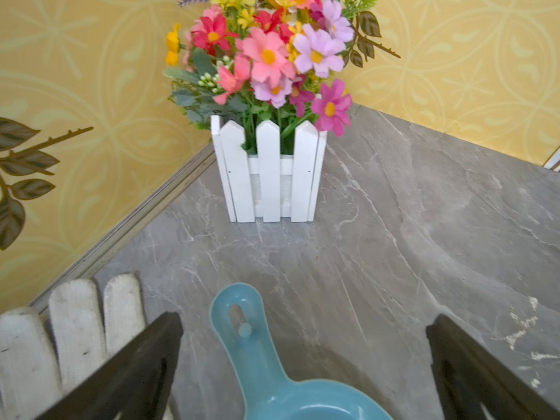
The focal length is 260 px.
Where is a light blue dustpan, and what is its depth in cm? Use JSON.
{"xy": [277, 398], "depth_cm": 17.0}
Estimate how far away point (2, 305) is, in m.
0.24
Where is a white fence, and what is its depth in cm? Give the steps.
Location: (270, 182)
Edge pixels: (218, 168), (320, 174)
Span in the image = sqrt((320 - 218)**2 + (174 - 168)**2) = 102 px
Actual span ~ 8.9 cm
Distance from the camera = focal length * actual span / span in the image = 260 * 8.9 / 102 = 22.7 cm
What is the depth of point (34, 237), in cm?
24.1
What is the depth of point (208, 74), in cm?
19.7
